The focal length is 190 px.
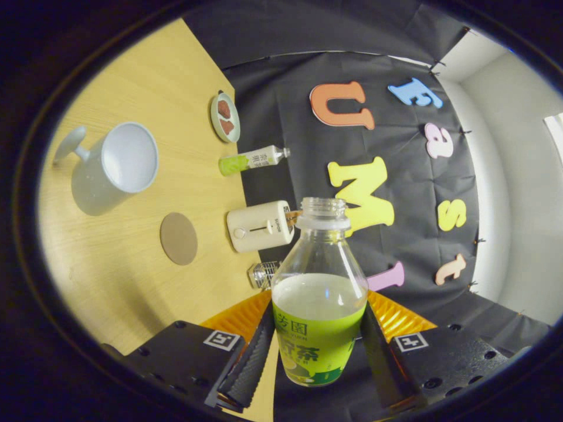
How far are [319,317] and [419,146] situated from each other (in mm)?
1007

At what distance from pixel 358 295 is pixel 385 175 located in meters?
0.802

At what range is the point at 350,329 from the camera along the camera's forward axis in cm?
8.9

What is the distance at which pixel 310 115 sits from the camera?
2.393ft

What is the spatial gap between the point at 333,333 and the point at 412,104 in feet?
3.849

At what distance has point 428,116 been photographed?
68.1cm

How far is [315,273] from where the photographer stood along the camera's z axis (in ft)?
0.322

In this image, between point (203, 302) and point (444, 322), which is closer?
point (203, 302)

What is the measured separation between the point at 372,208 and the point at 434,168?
452 millimetres

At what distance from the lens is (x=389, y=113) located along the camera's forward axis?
0.705 metres

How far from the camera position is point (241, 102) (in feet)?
2.398

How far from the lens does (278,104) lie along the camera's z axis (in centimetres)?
72.2

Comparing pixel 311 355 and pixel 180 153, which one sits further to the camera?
pixel 180 153

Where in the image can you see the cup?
(113,167)

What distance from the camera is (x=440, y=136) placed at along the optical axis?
2.226 ft

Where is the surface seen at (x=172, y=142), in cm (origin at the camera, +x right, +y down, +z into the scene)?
(-25.9, -17.6, 34.9)

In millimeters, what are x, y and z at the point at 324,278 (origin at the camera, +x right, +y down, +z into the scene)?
(22, 42, 96)

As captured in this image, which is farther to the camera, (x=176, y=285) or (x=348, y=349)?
(x=176, y=285)

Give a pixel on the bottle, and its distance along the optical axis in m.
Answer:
(319, 293), 0.092 m
